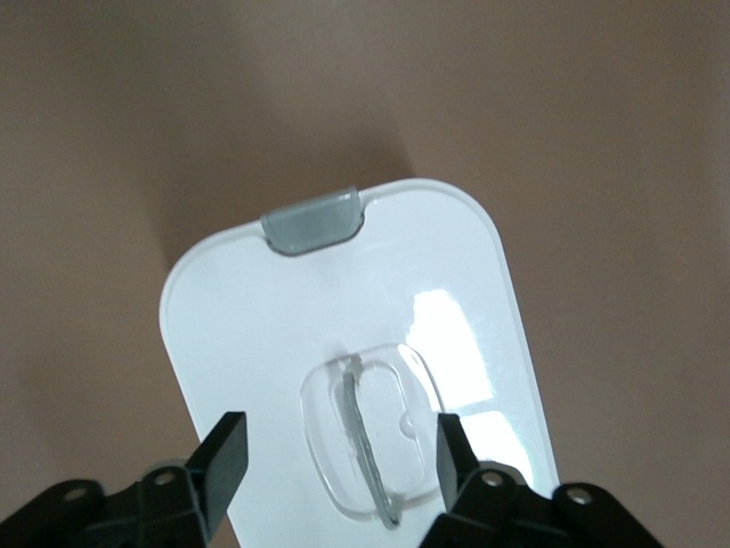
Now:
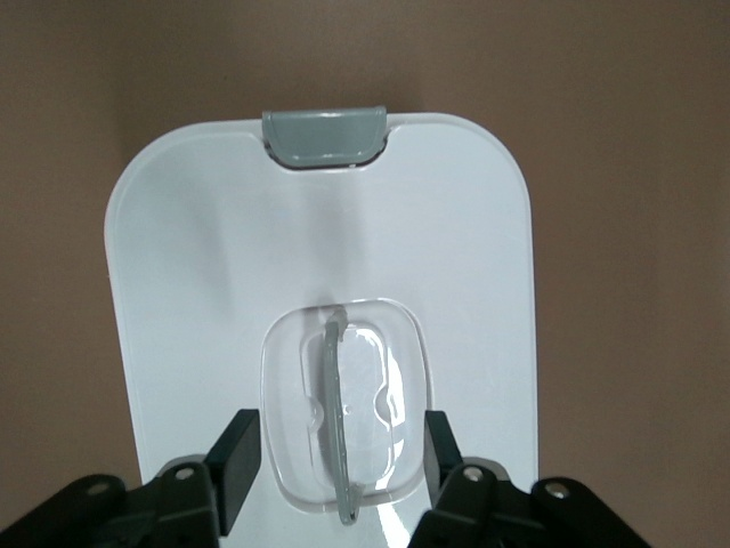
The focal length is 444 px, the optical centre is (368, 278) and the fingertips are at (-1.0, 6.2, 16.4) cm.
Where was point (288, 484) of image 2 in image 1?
[341, 501]
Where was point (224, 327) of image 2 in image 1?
[265, 388]
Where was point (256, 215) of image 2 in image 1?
[272, 297]
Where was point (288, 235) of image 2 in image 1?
[300, 308]
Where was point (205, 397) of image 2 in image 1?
[263, 445]
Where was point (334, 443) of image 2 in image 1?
[365, 466]
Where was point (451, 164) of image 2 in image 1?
[422, 222]
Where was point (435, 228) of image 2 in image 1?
[419, 277]
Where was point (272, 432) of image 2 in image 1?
[320, 461]
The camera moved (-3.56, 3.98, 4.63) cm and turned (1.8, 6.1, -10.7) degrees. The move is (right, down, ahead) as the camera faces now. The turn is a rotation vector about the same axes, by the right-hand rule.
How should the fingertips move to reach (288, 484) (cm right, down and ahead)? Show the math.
Match in image 1: (341, 501)
Lens distortion: small
Corrected for the turn = (341, 501) rotated by (-1.8, -6.1, 10.7) degrees = (249, 509)
Disparity in x = 249 - 288 = -39 px
Pixels from centre = 249 - 368 = -119 px
Depth = (focal length * move right - pixels from centre * move ahead) / disparity = (444 * (-3.56) - (-119) * 4.63) / (-39) = (-1580.64 - (-550.97)) / (-39) = -1029.67 / (-39) = 26.4 cm
Right of the camera = (x - centre x) * depth / focal length = (288 - 368) * 26.4 / 444 = -4.8 cm
Down from the camera = (y - centre y) * depth / focal length = (484 - 278) * 26.4 / 444 = 12.2 cm
Offset = (right, down, depth) - fingertips = (-4.8, 12.2, 26.4) - (-1.0, 6.2, 16.4) = (-3.8, 6.0, 10.0) cm
Would closing now pinch that exact spot? no
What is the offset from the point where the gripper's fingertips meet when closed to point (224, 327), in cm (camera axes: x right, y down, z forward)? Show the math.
Match in image 1: (265, 388)
Lens distortion: small
Corrected for the turn = (265, 388) rotated by (-1.8, -6.1, 10.7) degrees = (192, 380)
Disparity in y = 380 - 327 = 53 px
Pixels from centre = 380 - 278 = 102 px
Depth = (focal length * move down - pixels from centre * move ahead) / disparity = (444 * 3.98 - 102 * 4.63) / 53 = (1767.12 - 472.26) / 53 = 1294.86 / 53 = 24.4 cm
Right of the camera = (x - centre x) * depth / focal length = (224 - 368) * 24.4 / 444 = -7.9 cm
Down from the camera = (y - centre y) * depth / focal length = (327 - 278) * 24.4 / 444 = 2.7 cm
Offset = (right, down, depth) - fingertips = (-7.9, 2.7, 24.4) - (-1.0, 6.2, 16.4) = (-6.9, -3.5, 8.0) cm
Would closing now pinch that exact spot? no
